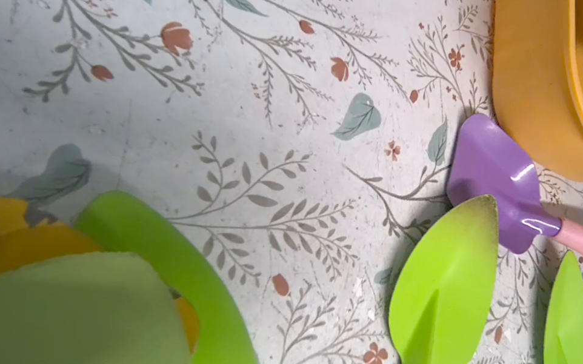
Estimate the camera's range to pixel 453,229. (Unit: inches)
~8.1in

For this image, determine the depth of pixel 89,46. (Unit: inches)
~6.2in

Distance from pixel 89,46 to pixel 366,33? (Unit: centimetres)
~12.9cm

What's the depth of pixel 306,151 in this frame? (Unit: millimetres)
~192mm

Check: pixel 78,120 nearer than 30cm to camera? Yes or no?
yes

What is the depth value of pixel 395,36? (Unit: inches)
~9.0in

